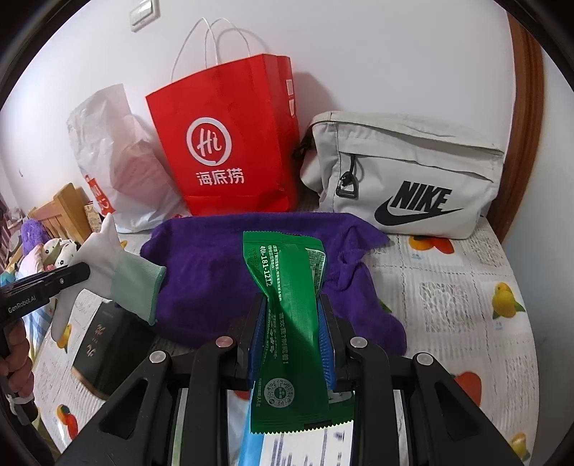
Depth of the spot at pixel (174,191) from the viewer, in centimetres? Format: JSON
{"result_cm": 41.3}
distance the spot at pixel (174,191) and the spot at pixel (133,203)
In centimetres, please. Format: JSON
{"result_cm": 9.6}
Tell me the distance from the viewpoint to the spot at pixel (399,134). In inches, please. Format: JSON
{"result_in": 9.8}
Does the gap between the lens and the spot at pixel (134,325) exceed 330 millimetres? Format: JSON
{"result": false}
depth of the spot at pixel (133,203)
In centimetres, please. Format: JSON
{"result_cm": 34.9}
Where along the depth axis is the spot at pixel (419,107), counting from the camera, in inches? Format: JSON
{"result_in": 11.9}
